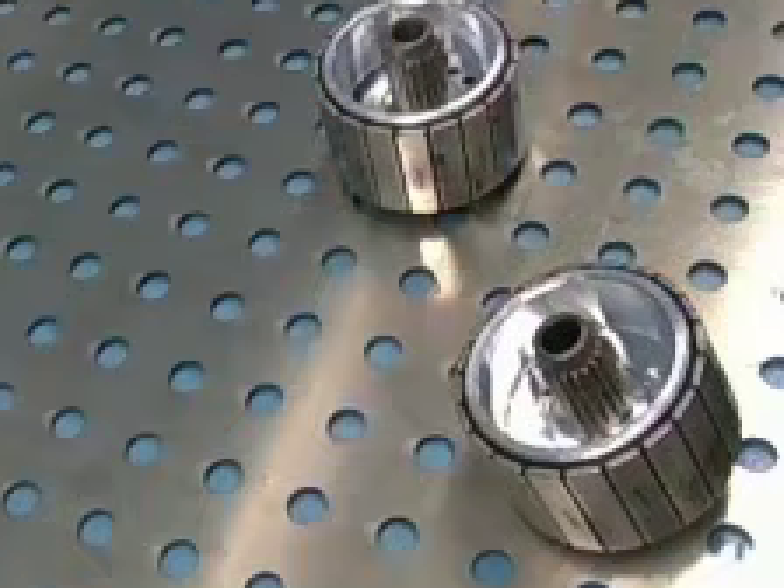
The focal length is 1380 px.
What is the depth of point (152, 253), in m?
0.26
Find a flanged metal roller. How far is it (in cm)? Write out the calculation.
Pixel: (425, 68)
Edge pixels: (324, 111), (516, 96)
Size in pixels = √((516 − 324)² + (111 − 96)²) = 193 px
True size ≈ 3.3 cm
Distance from the camera = focal length × true size / size in pixels = 1380 × 3.3 / 193 = 23.6 cm
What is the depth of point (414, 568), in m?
0.21
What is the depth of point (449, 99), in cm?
25.1
